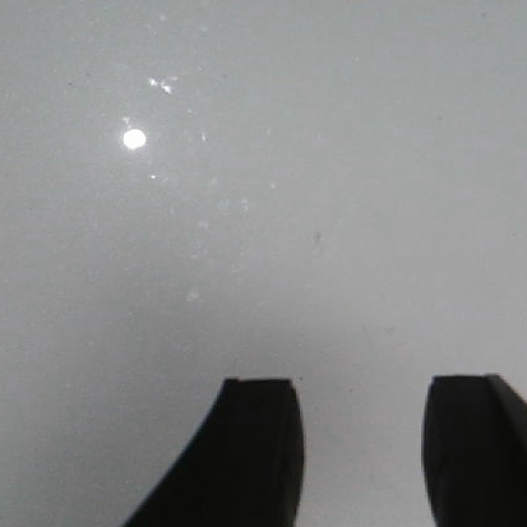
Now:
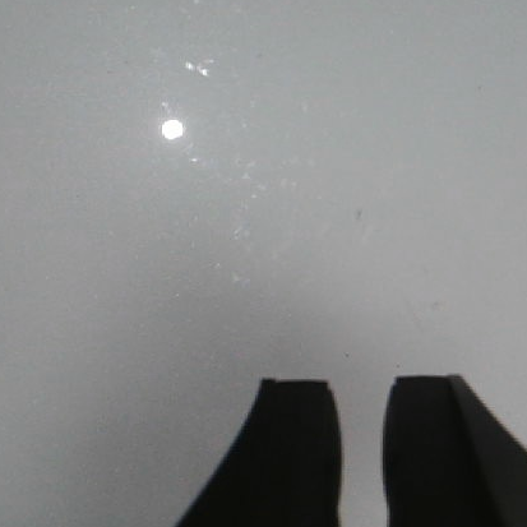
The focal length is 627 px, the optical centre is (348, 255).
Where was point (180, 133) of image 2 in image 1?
[140, 149]
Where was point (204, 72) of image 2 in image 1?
[168, 88]
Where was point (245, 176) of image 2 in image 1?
[205, 194]
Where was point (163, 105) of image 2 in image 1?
[125, 120]
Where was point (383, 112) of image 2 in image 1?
[346, 137]
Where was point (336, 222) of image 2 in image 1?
[295, 244]
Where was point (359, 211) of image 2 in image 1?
[319, 233]
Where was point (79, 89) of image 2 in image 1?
[38, 100]
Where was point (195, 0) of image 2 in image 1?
[161, 17]
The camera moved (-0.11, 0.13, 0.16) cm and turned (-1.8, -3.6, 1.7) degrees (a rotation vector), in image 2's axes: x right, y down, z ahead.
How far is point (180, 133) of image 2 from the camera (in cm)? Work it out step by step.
Match in image 1: (140, 149)
Lens distortion: small
With the camera's turn undone = (140, 149) rotated by (1.8, 3.6, -1.7) degrees = (179, 136)
Parallax in y = 136 − 133 = 3 px, too small to triangulate
Estimated depth ≈ 34.4 cm
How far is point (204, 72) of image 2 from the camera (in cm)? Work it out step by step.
Match in image 1: (168, 88)
Lens distortion: small
With the camera's turn undone = (168, 88) rotated by (1.8, 3.6, -1.7) degrees = (203, 74)
Parallax in y = 74 − 72 = 2 px, too small to triangulate
Estimated depth ≈ 35.9 cm
